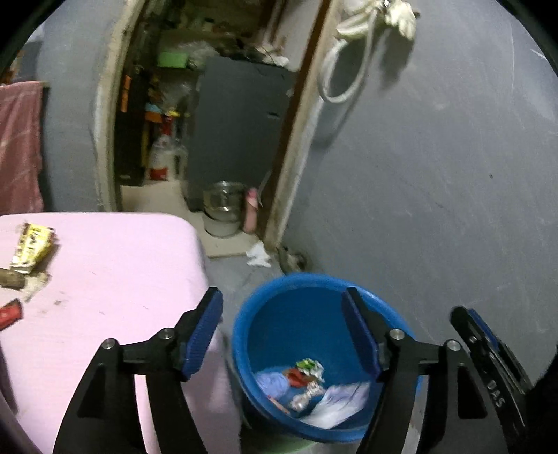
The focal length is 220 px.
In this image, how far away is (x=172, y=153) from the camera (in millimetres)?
1342

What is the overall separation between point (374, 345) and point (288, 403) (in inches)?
16.82

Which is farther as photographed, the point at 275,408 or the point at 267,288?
the point at 267,288

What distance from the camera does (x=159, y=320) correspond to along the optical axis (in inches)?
5.45

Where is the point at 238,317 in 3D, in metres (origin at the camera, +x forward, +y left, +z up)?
(0.241, 0.050, -0.099)

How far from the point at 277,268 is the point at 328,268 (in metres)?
0.240

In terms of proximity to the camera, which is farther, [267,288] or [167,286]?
[267,288]

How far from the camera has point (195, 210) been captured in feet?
3.764

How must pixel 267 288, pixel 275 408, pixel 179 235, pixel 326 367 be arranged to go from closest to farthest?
pixel 275 408 → pixel 179 235 → pixel 267 288 → pixel 326 367

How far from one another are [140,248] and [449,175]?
0.636 m

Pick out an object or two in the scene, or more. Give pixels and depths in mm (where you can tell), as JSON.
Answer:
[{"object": "yellow wrapper", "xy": [31, 246]}, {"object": "pink table", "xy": [115, 279], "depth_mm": 152}, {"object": "blue bucket", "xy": [264, 314], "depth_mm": 303}]

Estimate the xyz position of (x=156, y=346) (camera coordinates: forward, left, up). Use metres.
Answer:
(0.064, 0.048, -0.043)

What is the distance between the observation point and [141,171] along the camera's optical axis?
49.91 inches

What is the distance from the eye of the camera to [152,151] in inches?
49.38

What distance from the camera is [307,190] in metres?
0.899

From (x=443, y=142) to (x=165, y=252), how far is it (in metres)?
0.635

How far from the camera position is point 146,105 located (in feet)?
3.337

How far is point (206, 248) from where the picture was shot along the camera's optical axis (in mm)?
948
